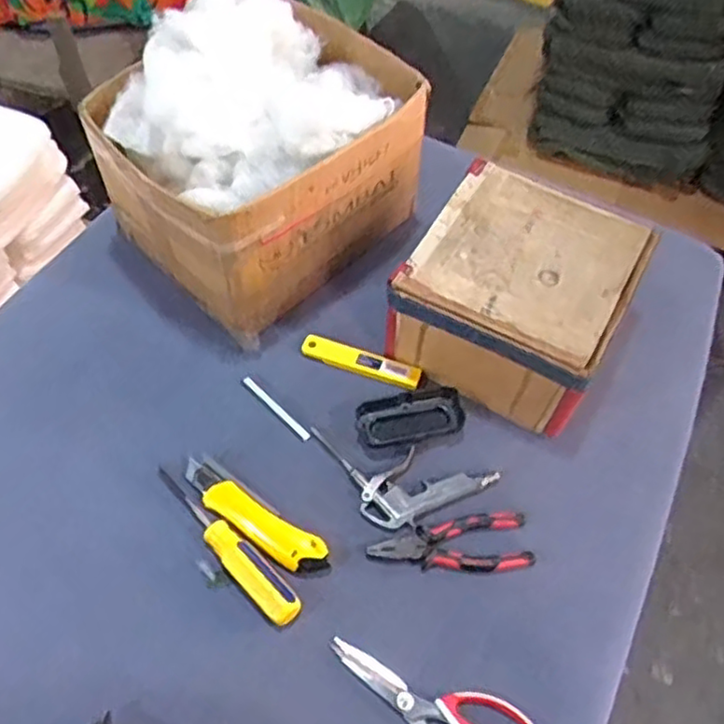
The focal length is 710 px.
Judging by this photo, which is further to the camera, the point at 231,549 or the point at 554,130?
the point at 554,130

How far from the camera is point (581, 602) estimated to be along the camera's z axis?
67.1cm

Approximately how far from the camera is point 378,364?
31.10 inches

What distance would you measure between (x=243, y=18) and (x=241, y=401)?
40.1cm

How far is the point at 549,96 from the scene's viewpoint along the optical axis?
179.4cm

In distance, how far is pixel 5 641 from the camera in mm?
613

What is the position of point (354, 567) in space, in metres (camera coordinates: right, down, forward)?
(-0.007, 0.192, 0.665)

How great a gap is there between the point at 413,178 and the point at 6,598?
0.621 meters

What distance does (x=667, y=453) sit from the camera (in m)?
0.819

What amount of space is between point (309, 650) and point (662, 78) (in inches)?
54.27

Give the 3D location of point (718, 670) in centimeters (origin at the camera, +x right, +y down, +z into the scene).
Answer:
(70.9, 61.2, 141.5)

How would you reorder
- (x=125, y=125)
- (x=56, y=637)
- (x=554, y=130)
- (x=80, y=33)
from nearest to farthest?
(x=56, y=637), (x=125, y=125), (x=80, y=33), (x=554, y=130)

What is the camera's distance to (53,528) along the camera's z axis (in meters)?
0.677

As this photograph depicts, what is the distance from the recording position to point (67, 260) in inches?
35.26

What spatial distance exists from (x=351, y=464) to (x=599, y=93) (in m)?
1.357

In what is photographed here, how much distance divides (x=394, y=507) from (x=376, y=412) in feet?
0.340

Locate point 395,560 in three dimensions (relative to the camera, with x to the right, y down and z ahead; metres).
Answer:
(0.031, 0.187, 0.672)

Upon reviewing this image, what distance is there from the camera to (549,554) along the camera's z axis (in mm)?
686

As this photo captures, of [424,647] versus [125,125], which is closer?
[424,647]

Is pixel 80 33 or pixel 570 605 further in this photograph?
pixel 80 33

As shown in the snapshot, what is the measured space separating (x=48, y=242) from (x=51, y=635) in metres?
1.091

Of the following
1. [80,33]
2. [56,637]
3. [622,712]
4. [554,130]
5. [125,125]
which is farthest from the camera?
[554,130]

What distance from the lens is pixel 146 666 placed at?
2.015 feet
